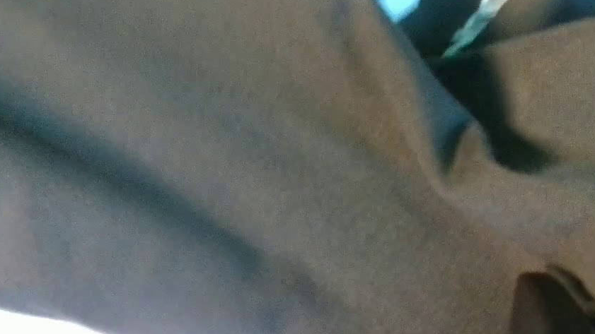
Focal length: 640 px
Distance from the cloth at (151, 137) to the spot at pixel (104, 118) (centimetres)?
1.1cm

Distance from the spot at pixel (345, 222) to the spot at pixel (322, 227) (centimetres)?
0.5cm

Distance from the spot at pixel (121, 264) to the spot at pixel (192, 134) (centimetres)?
3.1cm

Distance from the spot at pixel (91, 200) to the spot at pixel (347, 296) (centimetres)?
5.5cm

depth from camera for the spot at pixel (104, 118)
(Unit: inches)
5.1in

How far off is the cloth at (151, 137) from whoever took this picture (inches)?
5.0in

